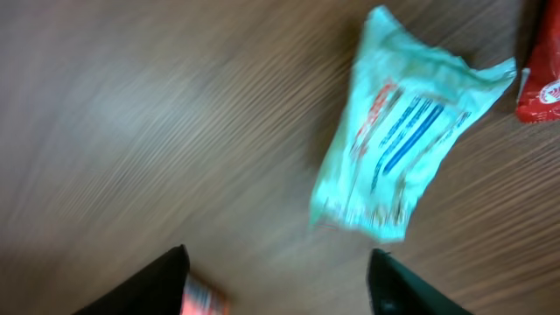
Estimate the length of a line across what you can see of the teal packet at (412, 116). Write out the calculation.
True span ≈ 10.5 cm
Endpoints: (366, 232), (440, 49)
Apparent span = √((440 − 366)² + (232 − 49)²) = 197 px
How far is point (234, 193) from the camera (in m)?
0.22
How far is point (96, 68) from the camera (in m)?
0.18
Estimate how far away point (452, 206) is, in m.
0.21
